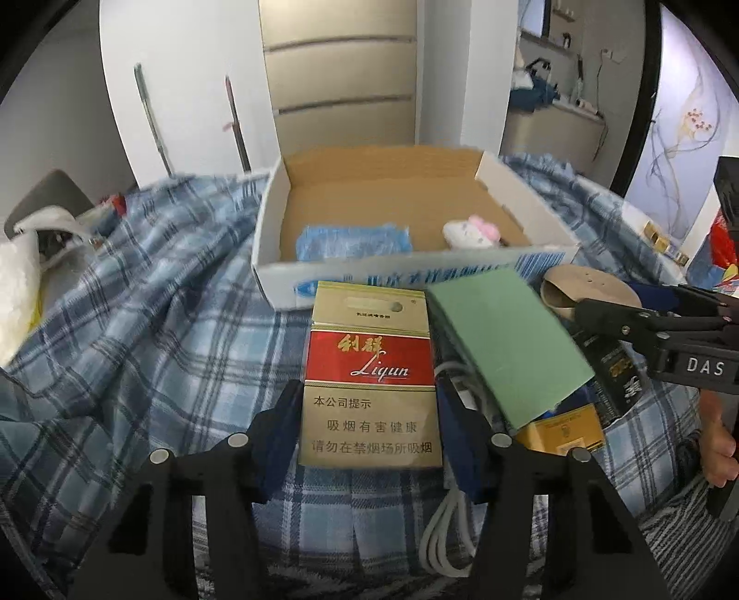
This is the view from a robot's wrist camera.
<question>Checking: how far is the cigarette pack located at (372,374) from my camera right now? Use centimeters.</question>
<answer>Roughly 11.6 cm from the viewpoint.</answer>
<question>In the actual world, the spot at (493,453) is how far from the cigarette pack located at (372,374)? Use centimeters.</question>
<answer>Approximately 5.9 cm.</answer>
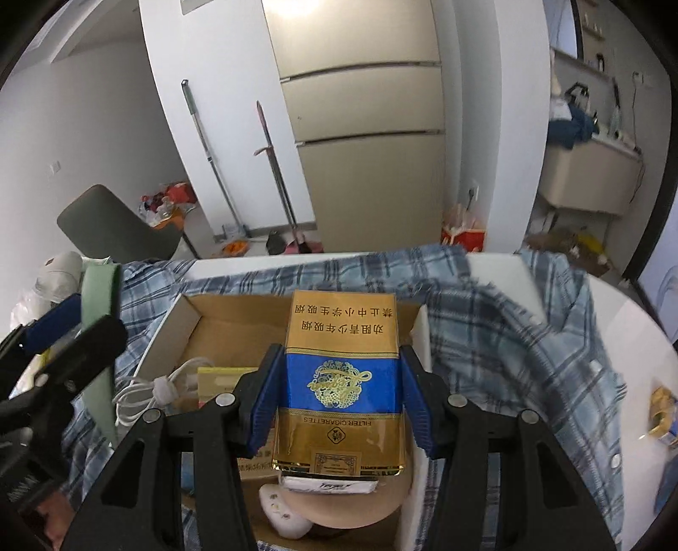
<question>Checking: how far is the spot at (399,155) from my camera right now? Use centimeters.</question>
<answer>Roughly 80.7 cm from the viewpoint.</answer>
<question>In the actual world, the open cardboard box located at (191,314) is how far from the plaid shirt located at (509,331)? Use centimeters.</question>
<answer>Approximately 30.8 cm.</answer>
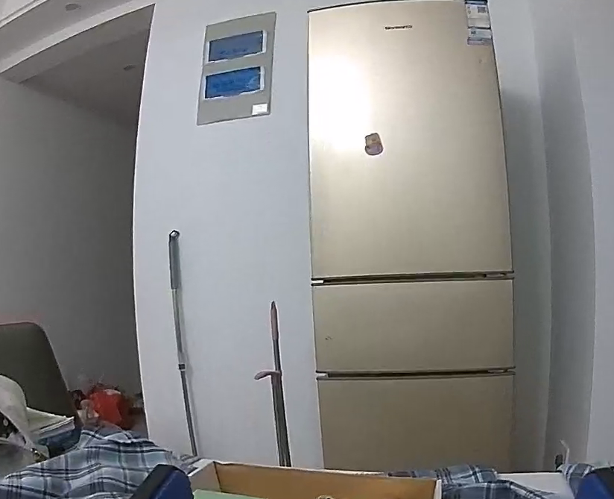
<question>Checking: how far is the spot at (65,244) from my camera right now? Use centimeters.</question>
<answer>Roughly 307.5 cm from the viewpoint.</answer>
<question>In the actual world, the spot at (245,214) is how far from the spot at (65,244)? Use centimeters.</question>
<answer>Approximately 200.0 cm.</answer>
